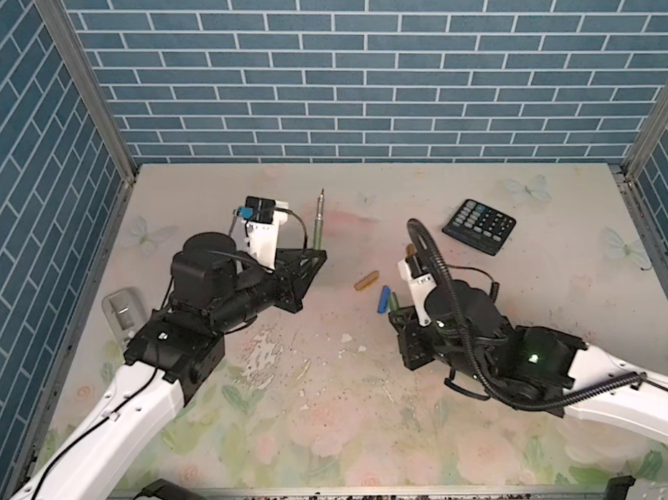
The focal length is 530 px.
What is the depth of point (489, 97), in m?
1.114
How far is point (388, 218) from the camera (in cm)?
114.0
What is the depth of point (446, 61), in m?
1.050
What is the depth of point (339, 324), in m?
0.991
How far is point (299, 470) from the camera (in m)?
0.820
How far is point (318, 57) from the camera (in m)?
1.042
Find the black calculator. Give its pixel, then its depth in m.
(484, 228), 1.099 m
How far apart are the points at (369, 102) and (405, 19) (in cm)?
20.0
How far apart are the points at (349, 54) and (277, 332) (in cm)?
55.5
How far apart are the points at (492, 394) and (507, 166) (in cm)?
78.9
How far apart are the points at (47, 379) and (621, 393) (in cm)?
94.2
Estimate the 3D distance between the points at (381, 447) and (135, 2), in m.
0.883
